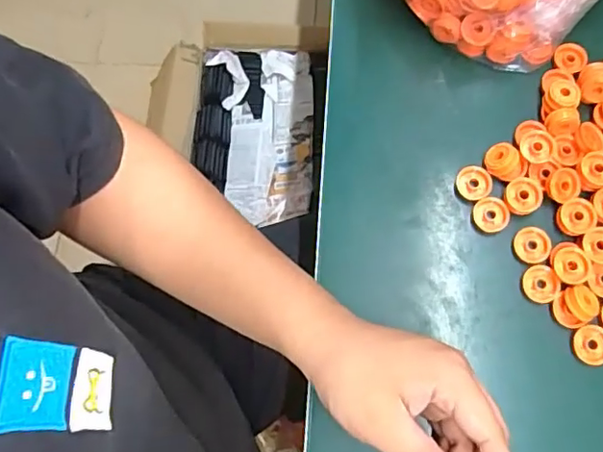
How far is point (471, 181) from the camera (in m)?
0.41
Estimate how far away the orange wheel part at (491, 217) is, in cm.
40.5
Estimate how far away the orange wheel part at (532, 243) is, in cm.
39.7
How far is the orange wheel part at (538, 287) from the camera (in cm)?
38.8
